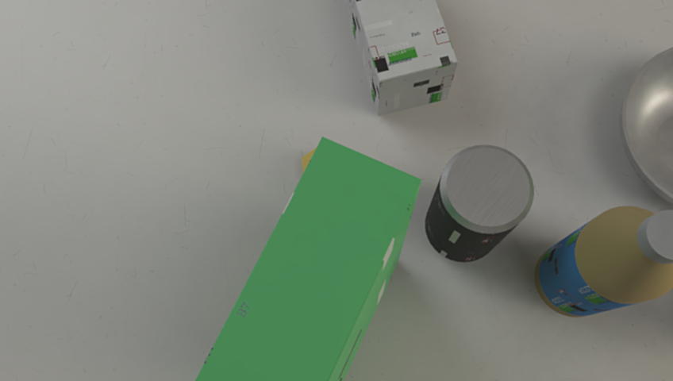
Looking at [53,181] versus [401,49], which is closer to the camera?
[401,49]

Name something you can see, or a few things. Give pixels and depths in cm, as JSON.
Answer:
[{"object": "can", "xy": [478, 202], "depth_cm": 41.0}, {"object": "bottle", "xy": [609, 263], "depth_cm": 37.8}]

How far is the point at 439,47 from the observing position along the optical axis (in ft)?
1.647

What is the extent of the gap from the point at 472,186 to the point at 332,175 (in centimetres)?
14.7

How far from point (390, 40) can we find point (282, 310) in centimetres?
29.9

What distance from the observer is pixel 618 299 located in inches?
15.44

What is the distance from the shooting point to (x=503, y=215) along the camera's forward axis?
0.406m

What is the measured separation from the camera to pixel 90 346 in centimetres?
51.4

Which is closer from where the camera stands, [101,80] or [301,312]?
[301,312]

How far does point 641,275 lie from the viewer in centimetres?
36.7

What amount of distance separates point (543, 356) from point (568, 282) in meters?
0.093

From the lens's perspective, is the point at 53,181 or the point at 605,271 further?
the point at 53,181

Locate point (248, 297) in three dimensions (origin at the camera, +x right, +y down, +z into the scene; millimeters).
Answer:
(-43, 52, 287)

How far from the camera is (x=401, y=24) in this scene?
1.675ft

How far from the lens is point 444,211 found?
421 millimetres

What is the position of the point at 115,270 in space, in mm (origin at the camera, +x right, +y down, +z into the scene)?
(-201, 72, 533)

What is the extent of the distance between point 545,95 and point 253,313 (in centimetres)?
39.7

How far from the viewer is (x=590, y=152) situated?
0.544 meters
